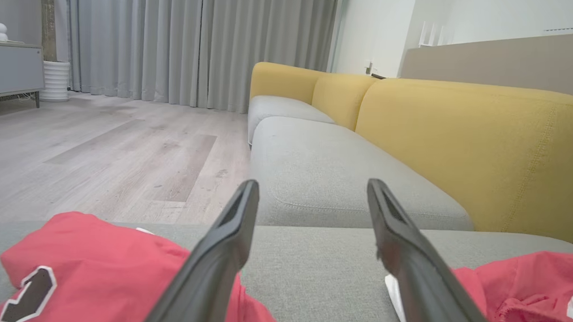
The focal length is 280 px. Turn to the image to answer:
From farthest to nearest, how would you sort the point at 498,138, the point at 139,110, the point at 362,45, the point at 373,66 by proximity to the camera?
the point at 139,110, the point at 362,45, the point at 373,66, the point at 498,138

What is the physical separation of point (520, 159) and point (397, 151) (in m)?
0.547

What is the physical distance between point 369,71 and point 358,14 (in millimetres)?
795

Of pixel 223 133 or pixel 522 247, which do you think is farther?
pixel 223 133

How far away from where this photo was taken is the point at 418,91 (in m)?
1.126

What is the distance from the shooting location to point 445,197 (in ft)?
2.386

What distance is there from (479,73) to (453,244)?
1081 mm

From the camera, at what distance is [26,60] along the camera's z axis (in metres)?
2.135

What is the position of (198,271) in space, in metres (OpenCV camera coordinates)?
(-0.021, 0.027, 0.069)

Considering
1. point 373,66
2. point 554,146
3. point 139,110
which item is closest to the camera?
point 554,146

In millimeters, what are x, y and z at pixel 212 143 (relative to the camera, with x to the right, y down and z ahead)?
(-546, -130, 2120)

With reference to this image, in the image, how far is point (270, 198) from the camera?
0.624 metres

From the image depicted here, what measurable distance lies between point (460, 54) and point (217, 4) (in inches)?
112.76

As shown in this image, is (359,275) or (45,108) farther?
(45,108)

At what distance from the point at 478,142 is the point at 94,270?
899mm

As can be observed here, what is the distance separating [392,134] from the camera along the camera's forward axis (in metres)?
1.233

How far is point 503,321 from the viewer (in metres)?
0.215

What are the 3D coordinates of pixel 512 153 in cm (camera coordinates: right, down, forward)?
(57.7, -2.1, 65.0)

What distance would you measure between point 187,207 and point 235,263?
3.855 ft

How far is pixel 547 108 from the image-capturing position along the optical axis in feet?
1.993

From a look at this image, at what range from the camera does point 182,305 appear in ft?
0.205

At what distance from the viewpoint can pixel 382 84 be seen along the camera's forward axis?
1485mm
